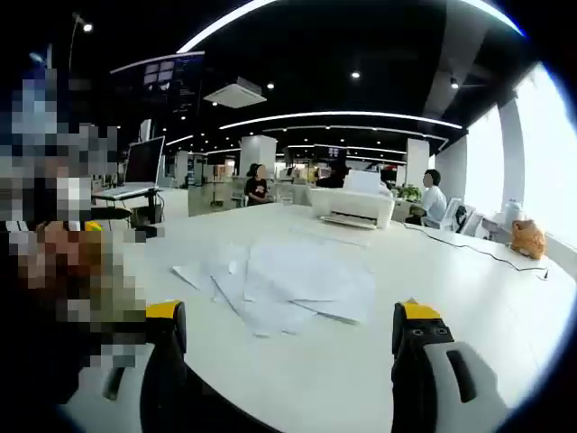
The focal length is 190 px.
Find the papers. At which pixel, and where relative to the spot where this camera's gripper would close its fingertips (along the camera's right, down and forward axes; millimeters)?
[288,280], offset (-11, 62, 223)

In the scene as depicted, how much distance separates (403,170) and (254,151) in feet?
15.185

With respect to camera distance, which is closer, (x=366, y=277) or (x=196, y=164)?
(x=366, y=277)

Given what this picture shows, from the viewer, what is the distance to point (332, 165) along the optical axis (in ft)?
11.084

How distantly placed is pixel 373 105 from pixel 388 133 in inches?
69.81

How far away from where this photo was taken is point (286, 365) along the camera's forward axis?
0.167 m

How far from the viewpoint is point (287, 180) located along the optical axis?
3891 millimetres

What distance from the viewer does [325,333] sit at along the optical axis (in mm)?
222

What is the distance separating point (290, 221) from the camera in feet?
2.785

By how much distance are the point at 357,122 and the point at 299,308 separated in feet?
18.471

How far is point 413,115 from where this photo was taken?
126.86 inches

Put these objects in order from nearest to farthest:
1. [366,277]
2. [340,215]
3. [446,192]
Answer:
1. [366,277]
2. [340,215]
3. [446,192]

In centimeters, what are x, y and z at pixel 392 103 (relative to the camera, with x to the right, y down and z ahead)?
(225.9, -252.9, 309.9)

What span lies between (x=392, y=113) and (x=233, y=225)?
4407 mm

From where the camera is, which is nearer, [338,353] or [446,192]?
[338,353]

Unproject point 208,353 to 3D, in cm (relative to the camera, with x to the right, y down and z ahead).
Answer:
(-9.5, 15.8, 16.9)

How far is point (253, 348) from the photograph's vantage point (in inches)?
7.47

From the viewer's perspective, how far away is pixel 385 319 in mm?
241

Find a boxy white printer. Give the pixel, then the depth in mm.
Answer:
(352,206), 892 mm
